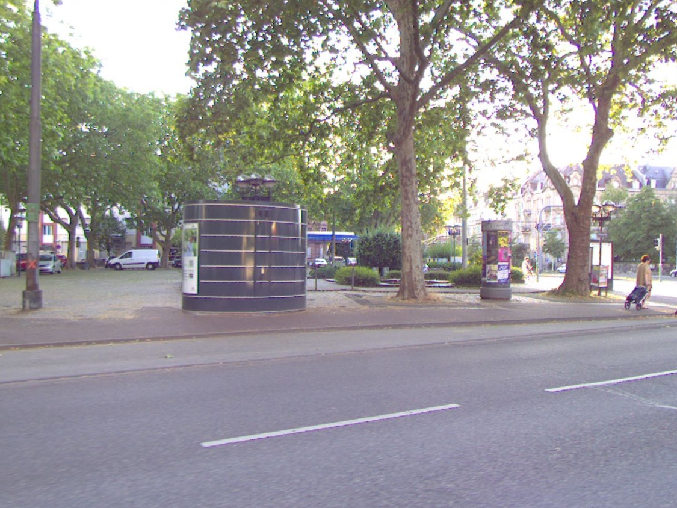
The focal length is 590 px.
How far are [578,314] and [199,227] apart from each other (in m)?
10.6

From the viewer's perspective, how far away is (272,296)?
15061mm

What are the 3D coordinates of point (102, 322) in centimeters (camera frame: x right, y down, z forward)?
(-507, 141, 1252)

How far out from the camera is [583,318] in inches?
624

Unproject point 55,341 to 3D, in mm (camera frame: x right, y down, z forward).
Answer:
(-5210, 1553, 10710)

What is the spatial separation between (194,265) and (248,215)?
182cm

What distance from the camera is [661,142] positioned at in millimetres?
28302

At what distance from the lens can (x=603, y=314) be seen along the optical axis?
56.1 ft

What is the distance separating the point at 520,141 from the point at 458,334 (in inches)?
941

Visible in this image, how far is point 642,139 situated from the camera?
2852cm

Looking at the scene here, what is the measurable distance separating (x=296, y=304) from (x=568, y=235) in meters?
13.0

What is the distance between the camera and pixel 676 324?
14.5m

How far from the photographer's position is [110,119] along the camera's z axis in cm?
4344

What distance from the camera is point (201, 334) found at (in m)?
12.1

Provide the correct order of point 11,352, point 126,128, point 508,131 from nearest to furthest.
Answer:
1. point 11,352
2. point 508,131
3. point 126,128

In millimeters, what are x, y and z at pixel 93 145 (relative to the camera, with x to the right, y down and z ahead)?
(-16486, -7001, 39250)

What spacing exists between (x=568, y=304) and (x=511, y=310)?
9.08 ft

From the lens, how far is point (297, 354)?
9.66 meters

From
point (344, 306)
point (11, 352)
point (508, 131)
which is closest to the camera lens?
point (11, 352)

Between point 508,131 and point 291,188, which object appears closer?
point 508,131

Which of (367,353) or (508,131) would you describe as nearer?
(367,353)

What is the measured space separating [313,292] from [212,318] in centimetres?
730

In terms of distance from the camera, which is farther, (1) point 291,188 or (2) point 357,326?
(1) point 291,188
